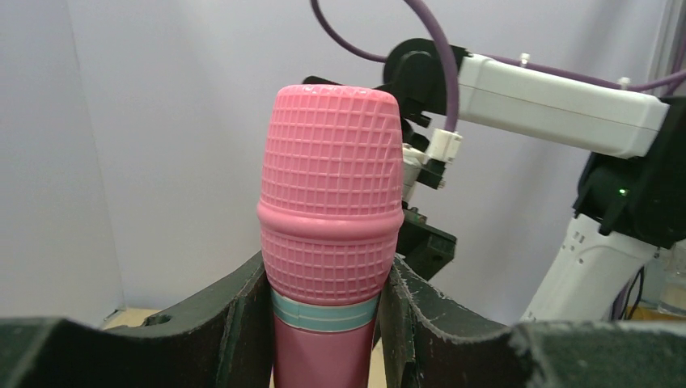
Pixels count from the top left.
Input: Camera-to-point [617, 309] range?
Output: Approximately 0.629 meters.
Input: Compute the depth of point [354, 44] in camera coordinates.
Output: Approximately 0.605 meters.
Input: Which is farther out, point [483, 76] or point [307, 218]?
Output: Point [483, 76].
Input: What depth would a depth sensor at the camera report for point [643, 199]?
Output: Approximately 0.298 meters.
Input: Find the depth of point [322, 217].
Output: Approximately 0.095 meters.
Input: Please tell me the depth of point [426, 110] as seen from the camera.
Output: Approximately 0.294 meters.
